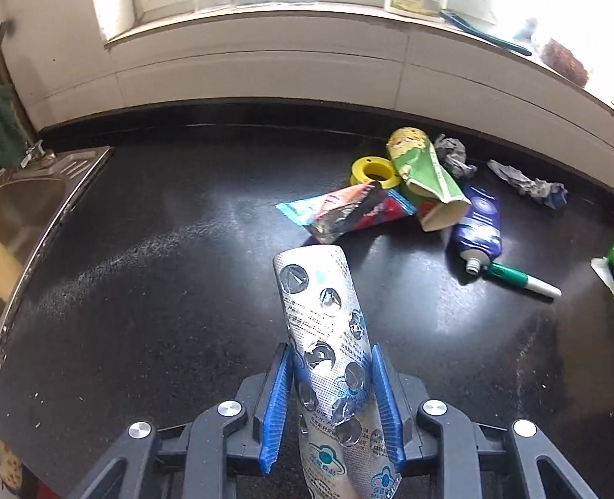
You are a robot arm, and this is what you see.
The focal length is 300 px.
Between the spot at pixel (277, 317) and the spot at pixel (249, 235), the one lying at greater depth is the spot at pixel (249, 235).
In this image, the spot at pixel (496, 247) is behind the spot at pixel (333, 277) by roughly 0.143 metres.
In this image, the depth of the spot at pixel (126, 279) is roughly 0.265 metres.
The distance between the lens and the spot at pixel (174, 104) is 0.405 metres.
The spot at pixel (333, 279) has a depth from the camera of 0.113 metres.
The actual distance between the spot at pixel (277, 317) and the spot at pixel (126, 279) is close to 0.162 metres.
